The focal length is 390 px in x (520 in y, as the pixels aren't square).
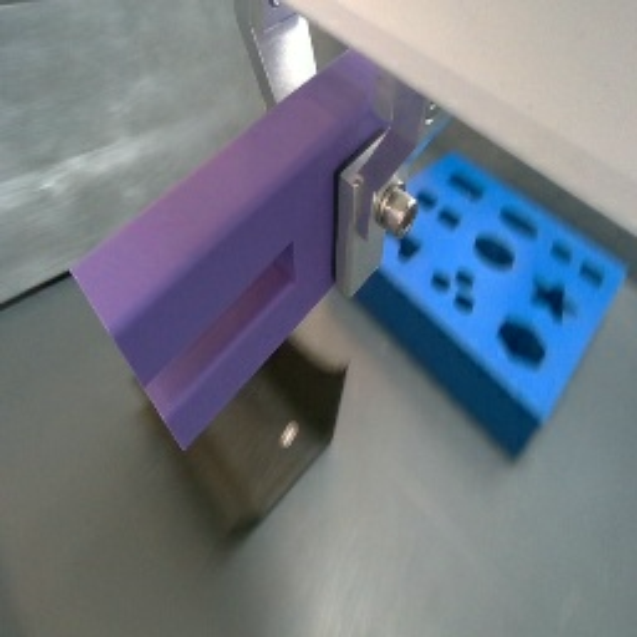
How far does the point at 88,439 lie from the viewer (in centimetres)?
30.1

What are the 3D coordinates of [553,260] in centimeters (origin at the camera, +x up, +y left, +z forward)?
(4.7, -26.0, 41.3)

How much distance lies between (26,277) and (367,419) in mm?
335

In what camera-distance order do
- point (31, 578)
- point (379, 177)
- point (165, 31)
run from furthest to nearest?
point (165, 31)
point (31, 578)
point (379, 177)

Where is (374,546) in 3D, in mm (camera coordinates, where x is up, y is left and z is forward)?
(-125, -46, 282)

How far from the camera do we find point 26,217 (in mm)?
369

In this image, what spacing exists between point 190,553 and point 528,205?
0.462m

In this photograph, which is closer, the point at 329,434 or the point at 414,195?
the point at 329,434

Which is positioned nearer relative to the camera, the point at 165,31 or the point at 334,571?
the point at 334,571

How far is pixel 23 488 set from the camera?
276mm

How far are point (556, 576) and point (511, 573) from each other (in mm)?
35

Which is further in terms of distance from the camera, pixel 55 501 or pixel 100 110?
pixel 100 110

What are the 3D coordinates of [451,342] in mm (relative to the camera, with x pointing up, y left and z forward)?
(-16, -122, 338)

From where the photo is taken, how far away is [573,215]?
0.513 meters

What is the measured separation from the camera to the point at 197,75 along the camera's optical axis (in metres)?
0.478

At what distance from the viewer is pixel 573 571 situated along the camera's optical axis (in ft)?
0.944

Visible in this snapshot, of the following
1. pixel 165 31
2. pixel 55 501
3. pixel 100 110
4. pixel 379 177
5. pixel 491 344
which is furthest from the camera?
pixel 165 31

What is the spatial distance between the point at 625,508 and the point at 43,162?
1.901ft

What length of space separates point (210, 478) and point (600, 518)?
311 mm

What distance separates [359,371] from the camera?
14.43 inches

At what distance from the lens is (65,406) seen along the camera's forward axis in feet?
1.028

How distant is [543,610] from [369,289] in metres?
0.239

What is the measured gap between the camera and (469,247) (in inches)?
16.03
